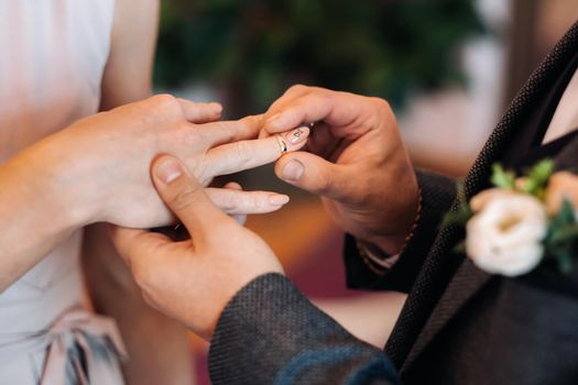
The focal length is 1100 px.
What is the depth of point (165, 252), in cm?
58.3
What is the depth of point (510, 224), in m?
0.475
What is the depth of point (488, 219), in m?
0.473
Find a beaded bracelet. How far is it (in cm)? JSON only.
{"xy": [382, 257], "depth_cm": 72.7}
